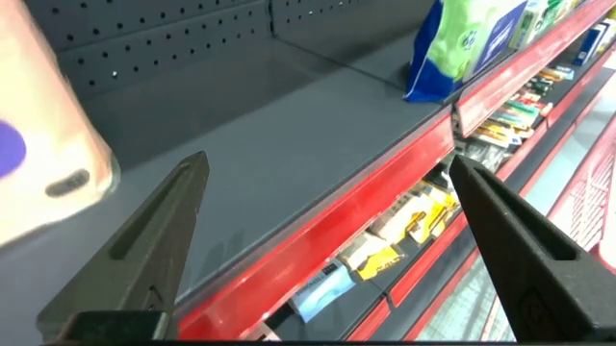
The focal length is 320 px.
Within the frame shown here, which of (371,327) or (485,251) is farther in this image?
(371,327)

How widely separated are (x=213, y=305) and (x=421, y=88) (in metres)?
0.290

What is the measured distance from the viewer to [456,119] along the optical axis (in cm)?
33.7

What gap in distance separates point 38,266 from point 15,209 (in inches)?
1.64

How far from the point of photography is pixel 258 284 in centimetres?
21.3

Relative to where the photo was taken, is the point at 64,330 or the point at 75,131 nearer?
the point at 64,330

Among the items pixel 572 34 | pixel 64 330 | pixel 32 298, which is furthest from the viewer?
pixel 572 34

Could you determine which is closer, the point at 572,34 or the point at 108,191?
the point at 108,191

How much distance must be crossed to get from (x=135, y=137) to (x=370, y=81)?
0.263 meters

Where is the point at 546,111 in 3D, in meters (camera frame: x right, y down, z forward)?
(0.789, -0.218, 1.049)

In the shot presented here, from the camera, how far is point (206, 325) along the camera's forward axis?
0.633 feet

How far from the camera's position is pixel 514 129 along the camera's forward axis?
38.19 inches

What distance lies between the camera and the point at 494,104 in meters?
0.383

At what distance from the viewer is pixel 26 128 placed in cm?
19.0

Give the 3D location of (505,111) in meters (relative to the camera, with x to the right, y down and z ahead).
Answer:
(0.637, -0.212, 1.021)

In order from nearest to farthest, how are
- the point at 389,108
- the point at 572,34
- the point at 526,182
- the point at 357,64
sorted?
the point at 389,108, the point at 357,64, the point at 572,34, the point at 526,182

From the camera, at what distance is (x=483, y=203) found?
10.5 centimetres

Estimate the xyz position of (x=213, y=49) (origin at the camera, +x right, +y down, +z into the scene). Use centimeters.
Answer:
(-13.4, -18.1, 44.9)

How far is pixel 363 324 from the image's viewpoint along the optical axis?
0.603m

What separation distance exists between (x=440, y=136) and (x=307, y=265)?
0.636ft

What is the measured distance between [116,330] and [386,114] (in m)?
0.301

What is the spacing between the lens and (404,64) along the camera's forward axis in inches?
16.02

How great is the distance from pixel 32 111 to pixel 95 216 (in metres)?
0.087
